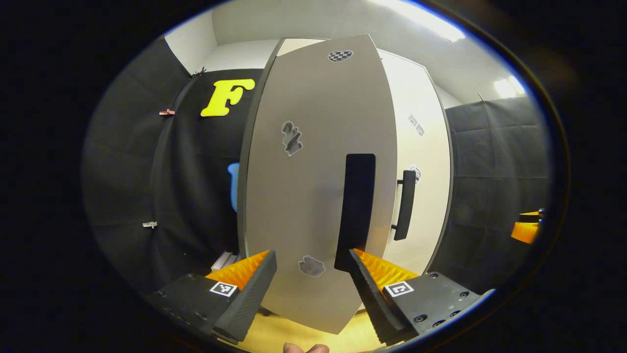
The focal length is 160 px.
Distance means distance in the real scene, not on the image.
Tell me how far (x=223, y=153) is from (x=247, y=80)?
1.994ft

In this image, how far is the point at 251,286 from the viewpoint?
0.07m

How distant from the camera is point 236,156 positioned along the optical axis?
76.2 centimetres

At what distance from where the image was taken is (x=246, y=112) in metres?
0.79

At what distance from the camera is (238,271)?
0.304 ft

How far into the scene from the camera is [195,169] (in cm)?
68.9

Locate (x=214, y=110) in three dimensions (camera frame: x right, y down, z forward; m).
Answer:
(-0.600, -0.470, 0.731)

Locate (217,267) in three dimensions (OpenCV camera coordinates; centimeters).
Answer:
(-32.1, 33.9, 37.1)

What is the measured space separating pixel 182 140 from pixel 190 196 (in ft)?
1.24

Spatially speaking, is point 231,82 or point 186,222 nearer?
point 186,222

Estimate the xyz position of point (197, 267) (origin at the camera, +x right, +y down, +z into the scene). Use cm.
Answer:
(-75.7, 66.3, 64.7)

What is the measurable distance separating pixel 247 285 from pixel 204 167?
850mm

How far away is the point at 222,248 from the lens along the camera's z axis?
709 millimetres

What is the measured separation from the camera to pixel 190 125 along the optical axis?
677 mm

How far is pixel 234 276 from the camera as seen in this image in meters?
0.08

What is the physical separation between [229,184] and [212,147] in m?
0.26

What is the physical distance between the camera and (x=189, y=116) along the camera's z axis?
2.197 feet

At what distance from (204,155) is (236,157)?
0.20 metres

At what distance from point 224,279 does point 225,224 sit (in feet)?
2.60
